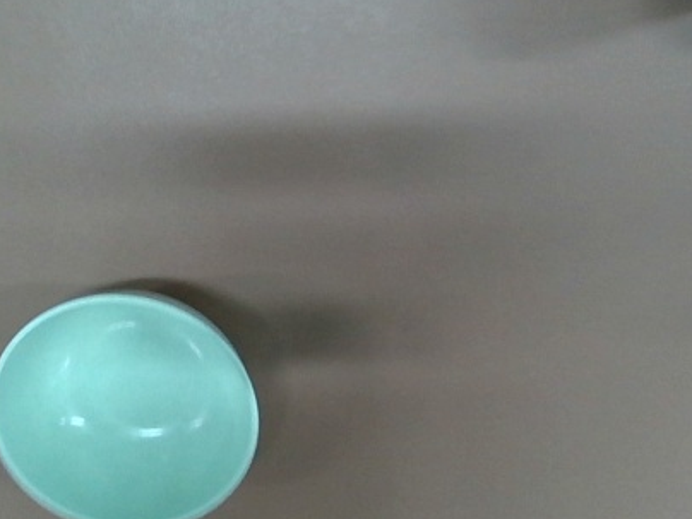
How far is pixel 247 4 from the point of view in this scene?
1.064 ft

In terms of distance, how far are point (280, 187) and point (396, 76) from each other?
0.08 metres

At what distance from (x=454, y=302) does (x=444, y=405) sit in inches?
2.55

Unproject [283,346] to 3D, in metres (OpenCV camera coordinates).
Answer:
(-0.036, 0.050, 0.376)

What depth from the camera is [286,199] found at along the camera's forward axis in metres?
0.35

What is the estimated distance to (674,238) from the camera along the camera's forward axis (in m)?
0.38

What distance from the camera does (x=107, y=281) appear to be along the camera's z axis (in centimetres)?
35.7

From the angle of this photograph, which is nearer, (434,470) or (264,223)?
(264,223)

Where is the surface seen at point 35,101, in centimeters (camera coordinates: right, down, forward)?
(-15.6, -7.9, 32.7)

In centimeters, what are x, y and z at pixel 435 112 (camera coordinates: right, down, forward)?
(4.5, -7.4, 34.7)

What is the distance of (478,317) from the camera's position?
380 mm

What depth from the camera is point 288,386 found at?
383 mm

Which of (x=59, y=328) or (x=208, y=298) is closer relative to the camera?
(x=59, y=328)

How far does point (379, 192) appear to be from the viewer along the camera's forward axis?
35.5cm

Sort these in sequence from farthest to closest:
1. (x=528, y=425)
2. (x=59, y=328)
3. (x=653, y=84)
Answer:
(x=528, y=425) > (x=653, y=84) > (x=59, y=328)

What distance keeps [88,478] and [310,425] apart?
131 mm

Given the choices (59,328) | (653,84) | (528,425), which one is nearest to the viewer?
(59,328)

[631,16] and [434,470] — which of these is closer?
[631,16]

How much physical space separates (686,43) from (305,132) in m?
0.19

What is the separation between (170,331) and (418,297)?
138mm

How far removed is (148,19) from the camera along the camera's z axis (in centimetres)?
32.2

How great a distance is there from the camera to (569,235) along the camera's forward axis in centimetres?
37.1
